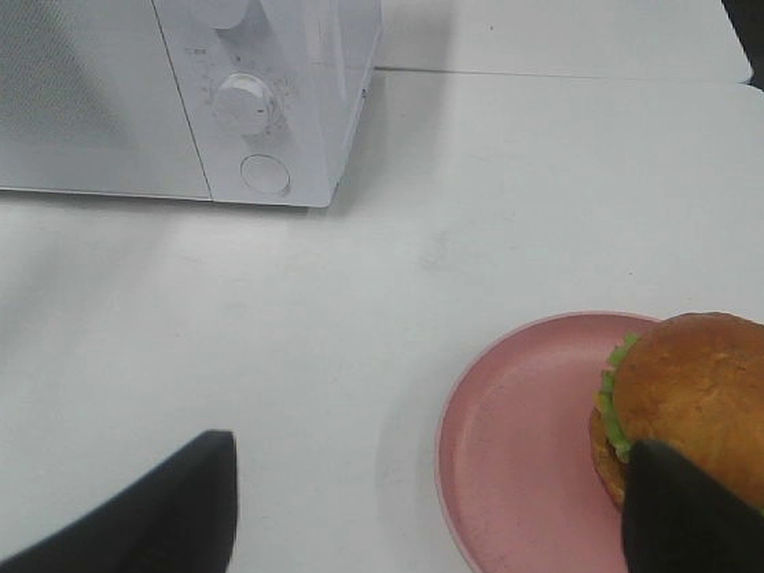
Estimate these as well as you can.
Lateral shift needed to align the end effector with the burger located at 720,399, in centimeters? 11.9 centimeters to the right.
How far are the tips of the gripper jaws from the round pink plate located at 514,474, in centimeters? About 27.1 centimeters.
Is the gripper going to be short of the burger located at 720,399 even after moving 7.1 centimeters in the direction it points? Yes.
